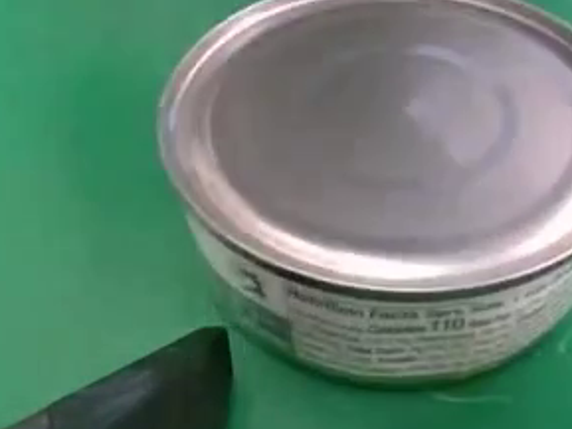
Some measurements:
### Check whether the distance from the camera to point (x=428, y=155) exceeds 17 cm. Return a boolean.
False

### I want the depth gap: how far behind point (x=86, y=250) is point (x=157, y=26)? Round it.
6 cm.

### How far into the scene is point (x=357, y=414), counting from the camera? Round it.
12 cm.

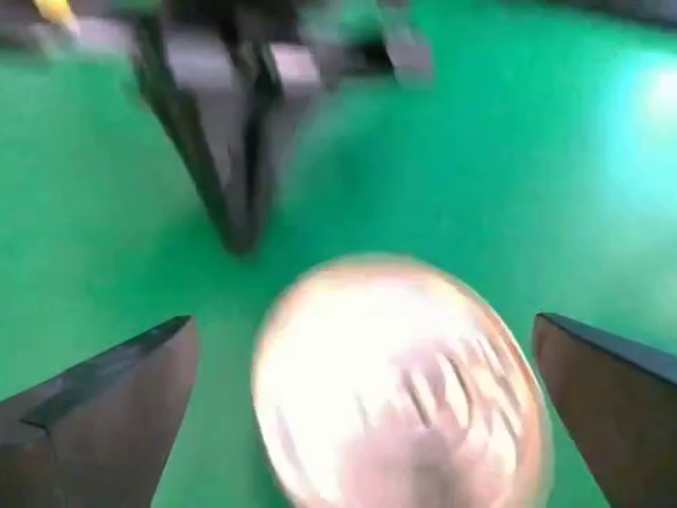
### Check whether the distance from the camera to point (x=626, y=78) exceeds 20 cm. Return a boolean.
True

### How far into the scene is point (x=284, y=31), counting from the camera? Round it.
17 cm.

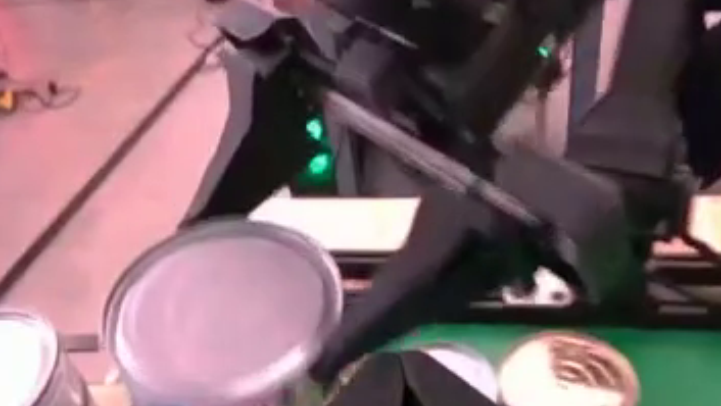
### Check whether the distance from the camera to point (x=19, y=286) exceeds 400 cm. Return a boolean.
False

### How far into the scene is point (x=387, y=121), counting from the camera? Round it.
23 cm.

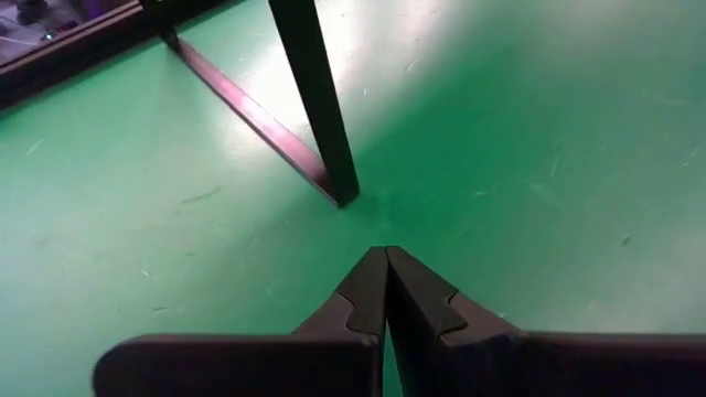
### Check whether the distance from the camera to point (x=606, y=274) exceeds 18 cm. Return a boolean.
False

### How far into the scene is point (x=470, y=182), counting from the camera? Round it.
14 cm.

